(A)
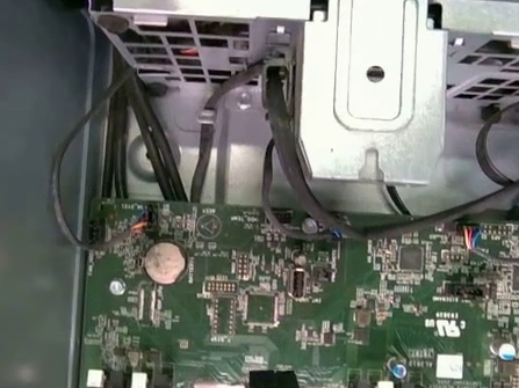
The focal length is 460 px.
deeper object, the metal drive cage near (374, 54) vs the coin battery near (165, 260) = the coin battery
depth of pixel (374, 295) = 23.2 cm
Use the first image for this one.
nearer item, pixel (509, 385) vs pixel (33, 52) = pixel (33, 52)
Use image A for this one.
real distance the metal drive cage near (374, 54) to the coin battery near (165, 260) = 13.5 cm
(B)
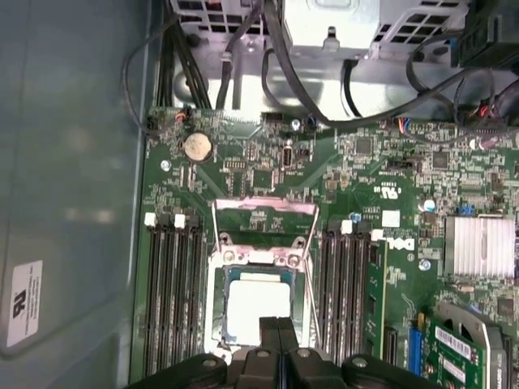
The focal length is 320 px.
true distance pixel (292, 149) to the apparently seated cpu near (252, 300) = 11.3 cm
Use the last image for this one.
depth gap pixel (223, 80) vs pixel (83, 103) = 10.0 cm
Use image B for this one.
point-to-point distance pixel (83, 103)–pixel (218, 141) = 10.1 cm
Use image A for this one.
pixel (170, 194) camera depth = 24.1 cm
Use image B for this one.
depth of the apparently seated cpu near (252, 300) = 22.6 cm
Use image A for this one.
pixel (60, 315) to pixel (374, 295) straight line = 15.0 cm
